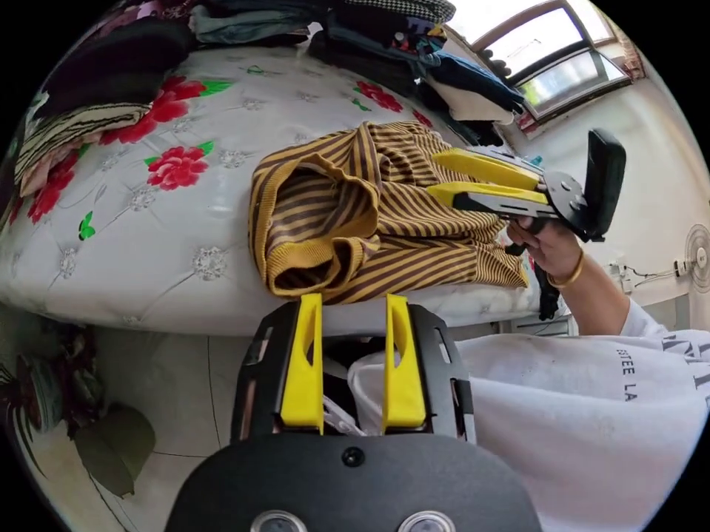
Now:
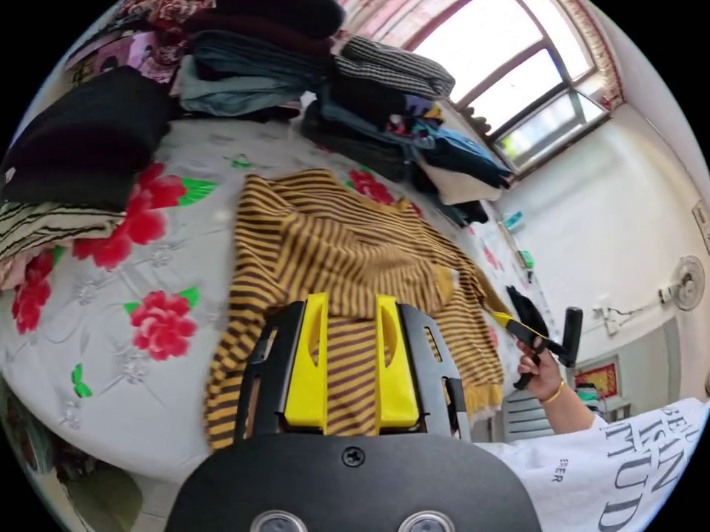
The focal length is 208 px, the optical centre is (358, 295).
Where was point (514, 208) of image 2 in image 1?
[534, 153]
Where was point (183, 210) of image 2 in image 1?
[204, 98]
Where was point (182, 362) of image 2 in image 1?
[190, 189]
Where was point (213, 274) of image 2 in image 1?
[228, 133]
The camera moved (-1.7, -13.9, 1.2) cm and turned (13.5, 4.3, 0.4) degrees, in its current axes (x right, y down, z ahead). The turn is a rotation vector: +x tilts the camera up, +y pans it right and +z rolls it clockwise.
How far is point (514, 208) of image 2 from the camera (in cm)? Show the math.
Same point in image 1: (534, 153)
Lens distortion: too large to triangulate
Depth ≈ 168.6 cm
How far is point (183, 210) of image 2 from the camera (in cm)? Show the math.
Same point in image 1: (204, 98)
Lens distortion: too large to triangulate
Depth ≈ 21.0 cm
